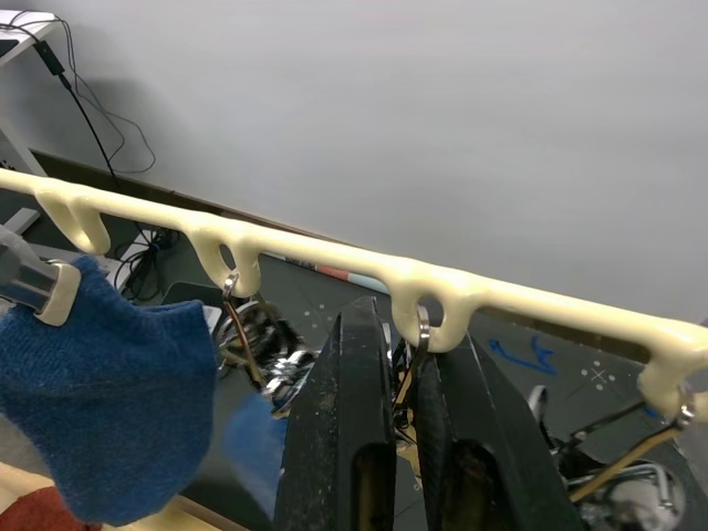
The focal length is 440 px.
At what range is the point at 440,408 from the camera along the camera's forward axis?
0.218ft

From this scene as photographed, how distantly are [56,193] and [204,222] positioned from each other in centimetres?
4.2

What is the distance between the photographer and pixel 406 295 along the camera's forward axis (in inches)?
2.95

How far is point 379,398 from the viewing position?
0.07 m

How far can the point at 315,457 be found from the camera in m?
0.06

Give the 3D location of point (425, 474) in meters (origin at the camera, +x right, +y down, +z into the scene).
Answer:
(0.012, 0.034, 0.071)

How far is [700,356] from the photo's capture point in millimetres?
68

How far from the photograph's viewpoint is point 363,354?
7.3cm

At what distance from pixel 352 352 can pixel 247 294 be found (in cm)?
3.4

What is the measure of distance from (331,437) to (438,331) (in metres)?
0.03

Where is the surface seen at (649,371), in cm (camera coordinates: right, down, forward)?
(5.1, 1.8, 7.4)

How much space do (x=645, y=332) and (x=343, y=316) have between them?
5.2cm

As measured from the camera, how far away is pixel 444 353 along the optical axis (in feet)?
0.25

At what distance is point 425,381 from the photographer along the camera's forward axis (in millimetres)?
75

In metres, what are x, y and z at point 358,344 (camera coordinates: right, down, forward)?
(0.001, 0.014, 0.076)

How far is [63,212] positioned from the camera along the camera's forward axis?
0.10 metres
